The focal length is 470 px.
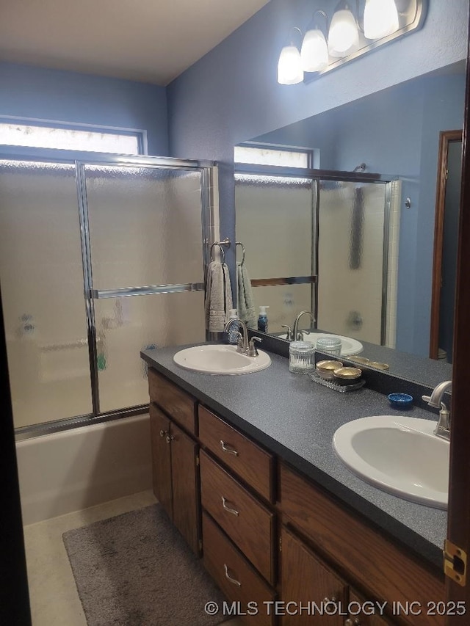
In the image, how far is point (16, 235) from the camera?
2297 millimetres

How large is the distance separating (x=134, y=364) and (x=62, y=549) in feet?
3.20

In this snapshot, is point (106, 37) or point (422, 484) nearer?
point (422, 484)

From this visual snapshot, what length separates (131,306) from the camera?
2.60 meters

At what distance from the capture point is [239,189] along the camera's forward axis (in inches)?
94.0

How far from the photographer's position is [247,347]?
2189 mm

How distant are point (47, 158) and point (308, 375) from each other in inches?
63.6

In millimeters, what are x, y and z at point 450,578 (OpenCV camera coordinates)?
(271, 334, 584)

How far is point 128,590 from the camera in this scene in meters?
1.88

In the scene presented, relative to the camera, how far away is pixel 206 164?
260 centimetres

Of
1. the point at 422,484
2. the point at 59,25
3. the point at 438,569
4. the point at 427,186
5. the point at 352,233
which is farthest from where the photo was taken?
the point at 59,25

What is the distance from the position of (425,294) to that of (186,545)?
5.07 feet

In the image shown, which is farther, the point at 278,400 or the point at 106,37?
the point at 106,37

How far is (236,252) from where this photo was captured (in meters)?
2.49

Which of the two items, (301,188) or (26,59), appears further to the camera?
(26,59)

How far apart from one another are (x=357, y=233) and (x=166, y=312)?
51.1 inches

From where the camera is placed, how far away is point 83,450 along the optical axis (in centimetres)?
248

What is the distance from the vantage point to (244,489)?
1479mm

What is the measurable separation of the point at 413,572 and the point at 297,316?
1.35 meters

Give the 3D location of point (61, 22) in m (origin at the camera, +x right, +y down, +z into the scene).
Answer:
(-0.82, -1.38, 2.20)

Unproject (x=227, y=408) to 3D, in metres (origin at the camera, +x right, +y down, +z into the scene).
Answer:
(-0.03, 0.31, 1.52)

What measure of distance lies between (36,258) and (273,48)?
1.51 metres

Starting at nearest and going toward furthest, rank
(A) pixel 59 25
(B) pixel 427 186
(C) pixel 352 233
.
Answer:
(B) pixel 427 186
(C) pixel 352 233
(A) pixel 59 25
